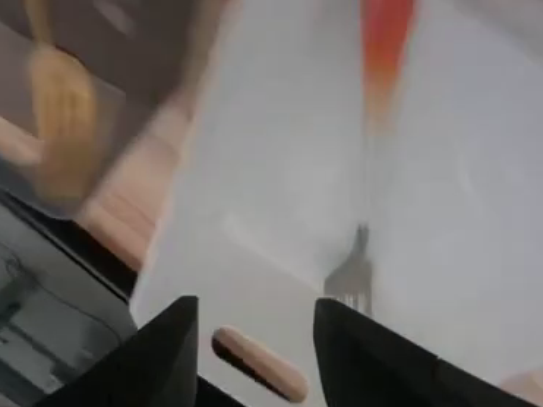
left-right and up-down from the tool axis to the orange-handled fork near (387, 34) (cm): right 5, then up 7
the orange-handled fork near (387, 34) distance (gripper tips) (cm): 12
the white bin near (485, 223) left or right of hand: right
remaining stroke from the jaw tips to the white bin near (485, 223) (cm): 9
